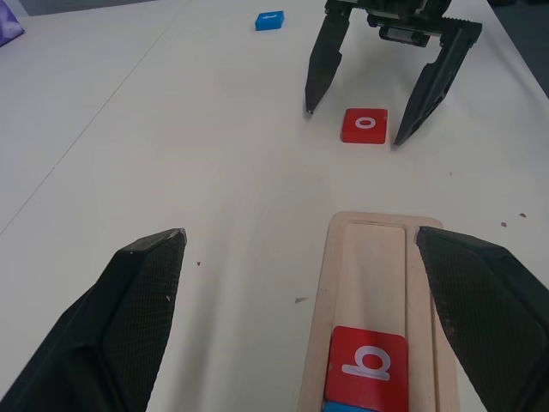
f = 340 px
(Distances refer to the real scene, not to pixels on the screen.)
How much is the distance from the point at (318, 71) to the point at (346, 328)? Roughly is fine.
I'd say 0.19 m.
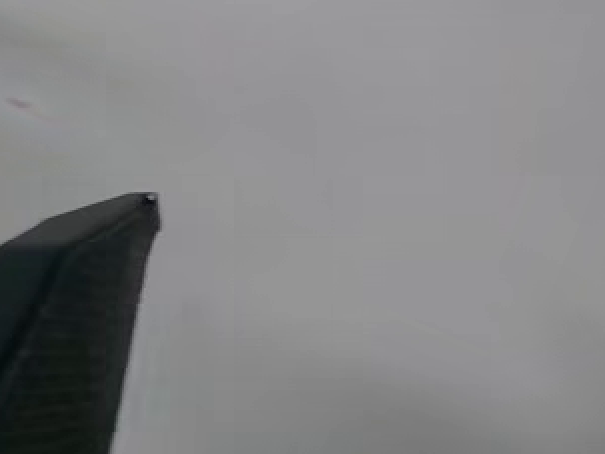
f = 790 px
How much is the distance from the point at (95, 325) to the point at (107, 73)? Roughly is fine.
I'd say 0.13 m.
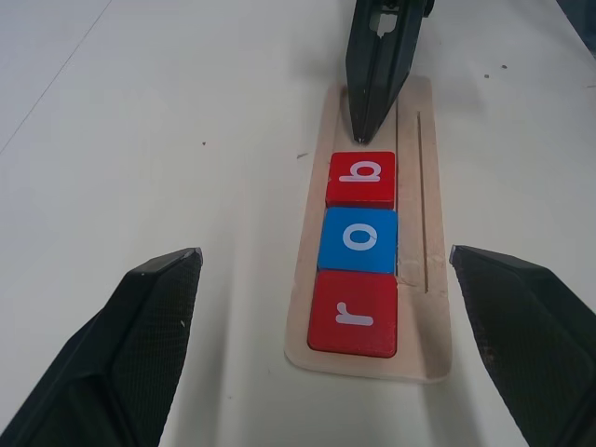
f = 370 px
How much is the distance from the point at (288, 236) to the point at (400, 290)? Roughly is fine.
I'd say 0.06 m.
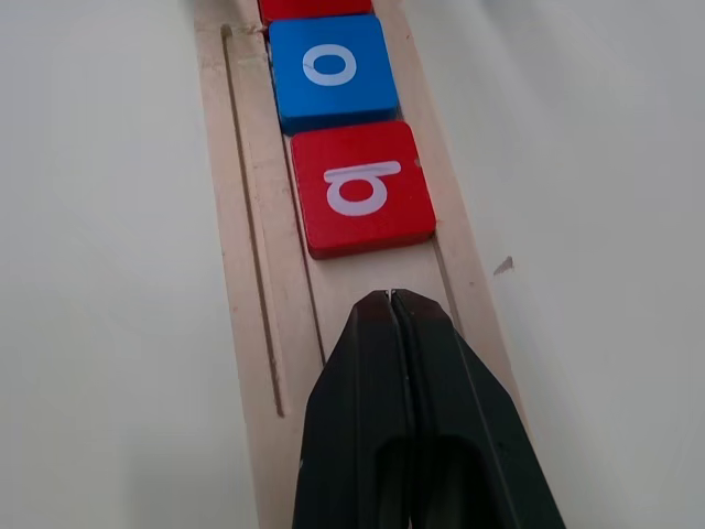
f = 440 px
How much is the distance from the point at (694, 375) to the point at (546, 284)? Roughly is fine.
I'd say 0.04 m.
